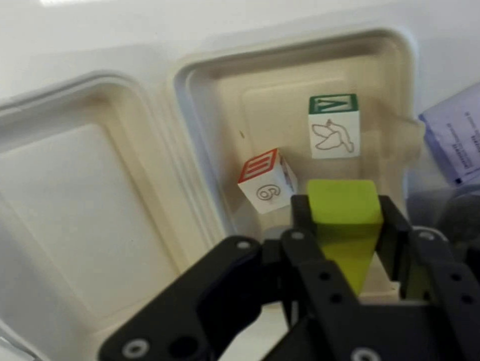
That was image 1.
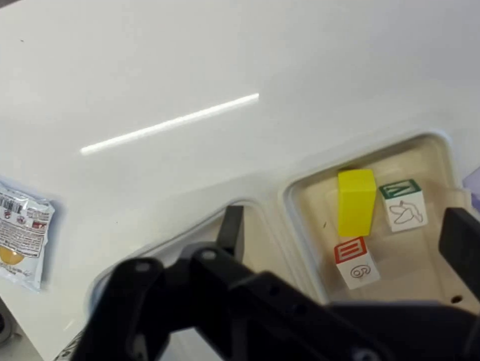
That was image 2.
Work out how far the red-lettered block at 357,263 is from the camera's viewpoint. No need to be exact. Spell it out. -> Twelve inches.
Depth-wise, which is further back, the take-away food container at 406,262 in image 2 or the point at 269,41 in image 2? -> The take-away food container at 406,262 in image 2.
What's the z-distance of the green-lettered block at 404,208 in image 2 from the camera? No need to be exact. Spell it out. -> Eleven inches.
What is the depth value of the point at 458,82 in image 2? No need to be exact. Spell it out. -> Eleven inches.
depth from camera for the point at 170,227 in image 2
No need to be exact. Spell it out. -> Fourteen inches.
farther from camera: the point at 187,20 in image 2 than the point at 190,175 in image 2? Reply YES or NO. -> NO.
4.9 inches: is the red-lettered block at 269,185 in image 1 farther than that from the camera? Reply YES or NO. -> YES.
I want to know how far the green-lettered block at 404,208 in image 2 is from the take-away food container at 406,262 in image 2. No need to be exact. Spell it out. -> Three inches.
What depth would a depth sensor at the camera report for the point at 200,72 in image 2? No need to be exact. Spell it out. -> Twelve inches.
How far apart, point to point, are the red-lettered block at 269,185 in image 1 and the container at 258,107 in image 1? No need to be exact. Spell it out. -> Two inches.
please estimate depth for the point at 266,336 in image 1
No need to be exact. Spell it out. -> Fifteen inches.
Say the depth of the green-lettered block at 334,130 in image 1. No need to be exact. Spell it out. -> Nine inches.
